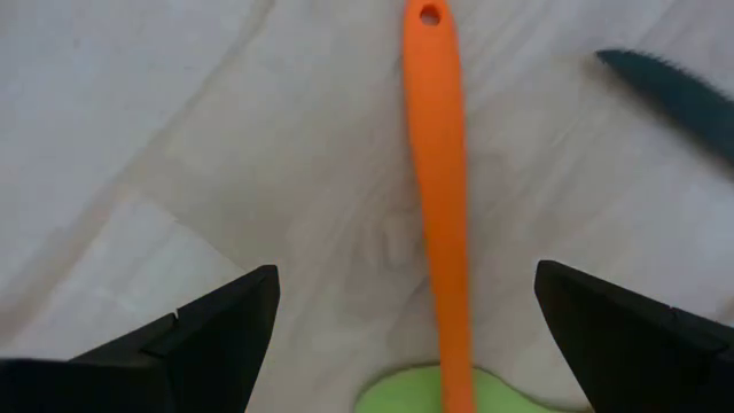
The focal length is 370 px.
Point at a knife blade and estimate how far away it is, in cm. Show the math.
Position in the image: (672, 85)
Edges: (662, 113), (688, 74)
Size in pixels = sqrt((688 - 662)^2 + (113 - 74)^2) = 47 px
Physical size: about 1.4 cm
Depth = focal length * physical size / size in pixels = 370 * 1.4 / 47 = 11.0 cm
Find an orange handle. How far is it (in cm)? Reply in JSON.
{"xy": [442, 196], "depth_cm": 11.4}
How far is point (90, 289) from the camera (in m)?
0.123
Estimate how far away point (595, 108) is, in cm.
12.0
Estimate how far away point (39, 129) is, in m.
0.113
